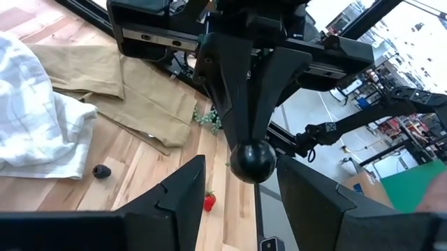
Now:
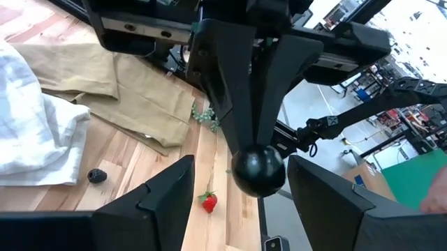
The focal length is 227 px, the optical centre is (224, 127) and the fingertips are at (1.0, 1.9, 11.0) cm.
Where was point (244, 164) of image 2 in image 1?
[240, 154]
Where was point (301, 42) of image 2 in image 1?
[292, 53]
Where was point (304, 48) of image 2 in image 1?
[294, 58]
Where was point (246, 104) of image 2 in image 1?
[245, 104]
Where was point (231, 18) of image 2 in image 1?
[233, 31]
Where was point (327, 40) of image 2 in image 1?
[317, 51]
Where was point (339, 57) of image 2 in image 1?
[328, 66]
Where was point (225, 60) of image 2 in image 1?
[226, 66]
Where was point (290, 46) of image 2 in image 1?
[283, 56]
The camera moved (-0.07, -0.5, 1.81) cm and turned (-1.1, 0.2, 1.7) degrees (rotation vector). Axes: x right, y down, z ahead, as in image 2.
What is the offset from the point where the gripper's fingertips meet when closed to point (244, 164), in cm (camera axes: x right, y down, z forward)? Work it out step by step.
Match in image 1: (240, 154)
Lens distortion: small
With the camera's turn undone = (240, 154) rotated by (1.1, -0.2, -1.7) degrees = (240, 149)
Parallax in y = 149 − 164 = -15 px
Pixels from centre = 149 − 127 = 22 px
Depth = (focal length × move down − pixels from centre × move ahead) / parallax = (227 × (-0.5) − 22 × 1.81) / (-15) = (-113.5 − 39.82) / (-15) = -153.32 / (-15) = 10.2 cm
Right of the camera = (x − centre x) × depth / focal length = (244 − 224) × 10.2 / 227 = 0.9 cm
Down from the camera = (y − centre y) × depth / focal length = (164 − 127) × 10.2 / 227 = 1.7 cm
Offset = (right, down, depth) − fingertips = (0.9, 1.7, 10.2) − (1.0, 1.9, 11.0) = (-0.1, -0.2, -0.8) cm
Between the fingers? yes
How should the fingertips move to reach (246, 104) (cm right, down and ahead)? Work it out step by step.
Match in image 1: (245, 104)
Lens distortion: small
With the camera's turn undone = (245, 104) rotated by (1.1, -0.2, -1.7) degrees = (243, 99)
Parallax in y = 99 − 104 = -5 px, too small to triangulate
Depth ≈ 11.7 cm
Right of the camera = (x − centre x) × depth / focal length = (246 − 224) × 11.7 / 227 = 1.1 cm
Down from the camera = (y − centre y) × depth / focal length = (104 − 127) × 11.7 / 227 = -1.2 cm
Offset = (right, down, depth) − fingertips = (1.1, -1.2, 11.7) − (1.0, 1.9, 11.0) = (0.1, -3.1, 0.7) cm
Between the fingers? no
